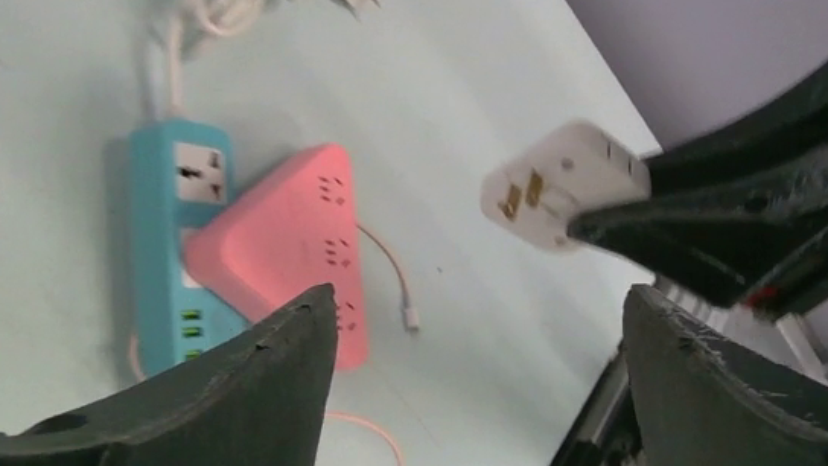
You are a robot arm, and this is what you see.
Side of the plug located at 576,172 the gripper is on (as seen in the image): left
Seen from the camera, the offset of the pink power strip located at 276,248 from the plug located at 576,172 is 0.159 m left, 0.037 m down and 0.115 m forward.
